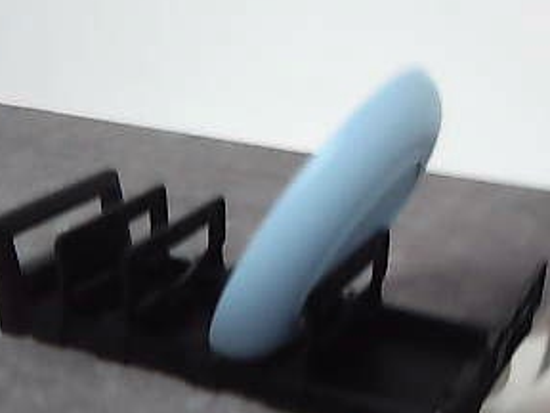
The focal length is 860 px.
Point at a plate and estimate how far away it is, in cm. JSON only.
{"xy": [348, 194], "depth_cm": 40.0}
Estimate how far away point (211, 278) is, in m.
0.598
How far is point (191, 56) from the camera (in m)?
0.898
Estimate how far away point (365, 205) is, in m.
0.421
